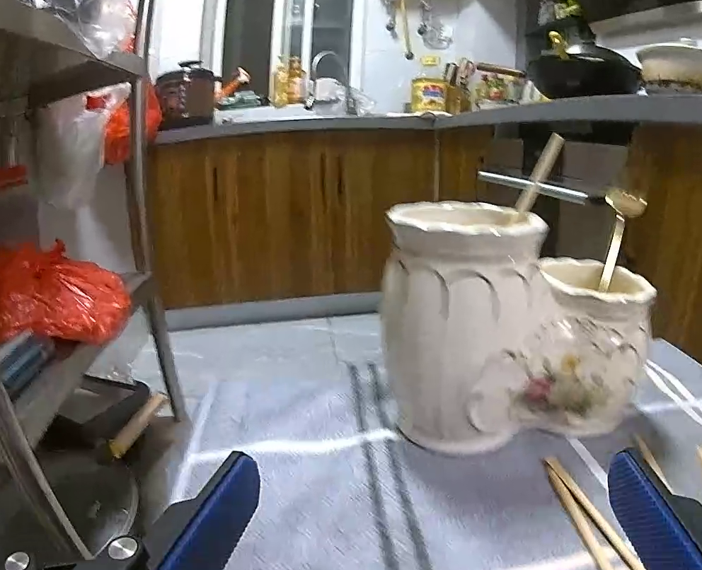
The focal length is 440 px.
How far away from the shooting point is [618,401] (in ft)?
0.714

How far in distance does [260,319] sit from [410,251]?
5.155ft

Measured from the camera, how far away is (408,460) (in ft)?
0.764

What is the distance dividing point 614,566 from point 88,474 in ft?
2.491

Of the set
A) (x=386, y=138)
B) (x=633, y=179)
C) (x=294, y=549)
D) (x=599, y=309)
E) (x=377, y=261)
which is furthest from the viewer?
(x=377, y=261)

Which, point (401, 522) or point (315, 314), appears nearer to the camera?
point (401, 522)

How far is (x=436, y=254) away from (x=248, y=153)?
4.816 ft

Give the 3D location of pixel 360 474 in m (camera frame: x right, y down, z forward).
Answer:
(0.003, 0.103, 0.222)

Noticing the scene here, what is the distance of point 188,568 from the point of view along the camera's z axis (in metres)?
0.069

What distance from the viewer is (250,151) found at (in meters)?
1.524

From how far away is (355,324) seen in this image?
1.686m

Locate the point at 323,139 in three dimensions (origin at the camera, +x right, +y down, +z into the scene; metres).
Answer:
(-0.113, -0.535, 1.549)

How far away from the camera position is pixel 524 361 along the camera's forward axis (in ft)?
0.679

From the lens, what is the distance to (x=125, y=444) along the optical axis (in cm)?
70.6

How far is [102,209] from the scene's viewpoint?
1.328 metres

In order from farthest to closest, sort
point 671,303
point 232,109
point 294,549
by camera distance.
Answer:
point 232,109 → point 671,303 → point 294,549

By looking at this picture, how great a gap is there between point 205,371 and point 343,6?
1.917 meters

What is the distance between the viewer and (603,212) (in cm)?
68.0

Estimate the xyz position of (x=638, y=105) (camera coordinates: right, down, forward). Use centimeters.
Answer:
(42.3, -29.7, 52.6)

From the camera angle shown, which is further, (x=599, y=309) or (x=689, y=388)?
(x=689, y=388)

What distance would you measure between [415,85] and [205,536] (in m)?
2.019

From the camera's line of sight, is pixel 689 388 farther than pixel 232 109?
No

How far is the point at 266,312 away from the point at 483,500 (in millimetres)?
1579
